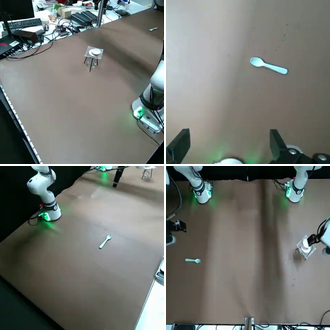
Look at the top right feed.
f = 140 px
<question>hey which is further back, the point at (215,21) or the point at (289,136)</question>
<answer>point at (289,136)</answer>
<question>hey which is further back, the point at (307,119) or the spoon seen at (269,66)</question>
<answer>point at (307,119)</answer>
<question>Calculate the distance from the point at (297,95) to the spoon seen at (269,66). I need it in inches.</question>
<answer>7.1</answer>
